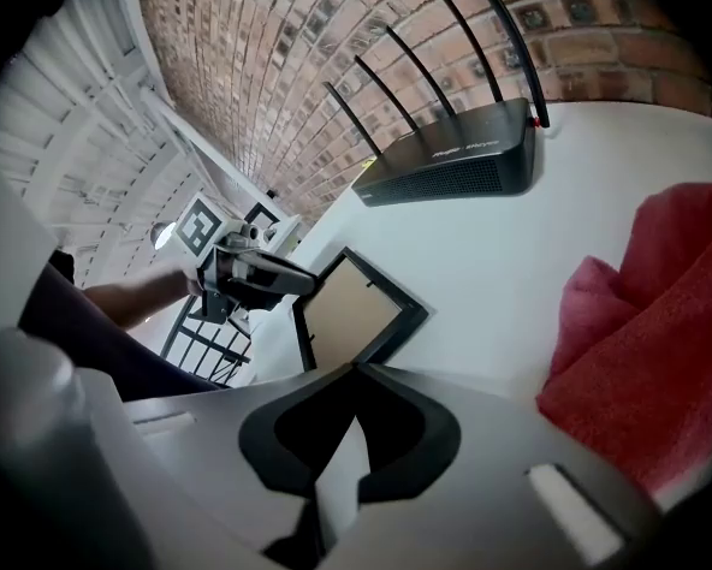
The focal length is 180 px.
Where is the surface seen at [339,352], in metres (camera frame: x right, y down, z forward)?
(-0.014, 0.060, 0.154)

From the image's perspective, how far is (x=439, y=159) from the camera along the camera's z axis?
149mm

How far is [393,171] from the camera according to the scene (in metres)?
0.202

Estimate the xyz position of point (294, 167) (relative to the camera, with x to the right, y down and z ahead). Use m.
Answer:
(-0.357, -0.666, 0.890)

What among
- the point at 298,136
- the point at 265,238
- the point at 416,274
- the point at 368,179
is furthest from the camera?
the point at 265,238

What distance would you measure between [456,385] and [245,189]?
1696mm

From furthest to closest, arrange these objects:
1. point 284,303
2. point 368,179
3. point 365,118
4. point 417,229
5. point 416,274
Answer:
point 365,118
point 284,303
point 368,179
point 417,229
point 416,274

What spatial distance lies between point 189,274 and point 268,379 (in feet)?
0.549

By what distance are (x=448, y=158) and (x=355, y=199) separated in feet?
0.848

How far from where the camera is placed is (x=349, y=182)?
73.9cm

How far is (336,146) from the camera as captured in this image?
0.572m

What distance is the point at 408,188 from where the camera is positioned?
20.0cm

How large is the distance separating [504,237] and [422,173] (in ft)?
0.355

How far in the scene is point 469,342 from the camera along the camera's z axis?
0.320 feet

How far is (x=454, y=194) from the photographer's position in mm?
166

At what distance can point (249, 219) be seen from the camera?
1.441 metres

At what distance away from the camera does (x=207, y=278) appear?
17.7cm

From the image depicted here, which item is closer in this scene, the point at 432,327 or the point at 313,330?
the point at 432,327

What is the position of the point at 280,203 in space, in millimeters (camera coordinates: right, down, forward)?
(-789, -842, 1712)

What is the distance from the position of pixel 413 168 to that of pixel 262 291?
0.809 feet

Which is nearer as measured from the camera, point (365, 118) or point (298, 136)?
point (365, 118)

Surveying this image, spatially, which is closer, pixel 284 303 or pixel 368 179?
pixel 368 179

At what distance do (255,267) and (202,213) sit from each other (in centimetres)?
9.1
